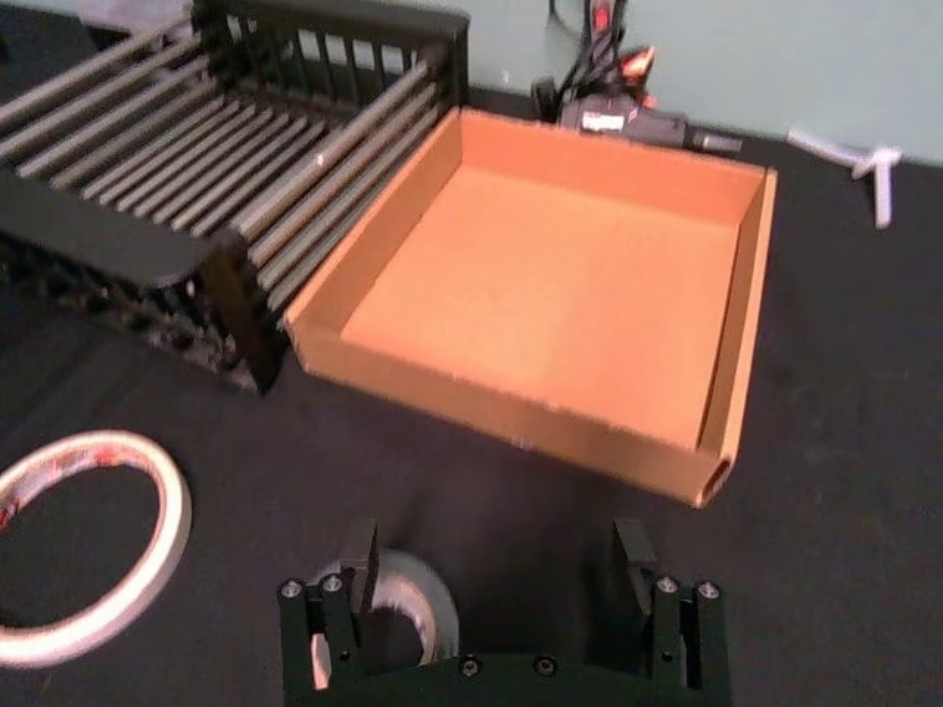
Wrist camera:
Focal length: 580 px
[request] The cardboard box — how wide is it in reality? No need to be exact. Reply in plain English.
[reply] I'd estimate 8 inches.
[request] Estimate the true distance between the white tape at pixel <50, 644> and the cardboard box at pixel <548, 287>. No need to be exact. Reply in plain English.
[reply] ~11 inches
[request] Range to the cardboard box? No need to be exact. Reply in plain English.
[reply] The depth is 13 inches.
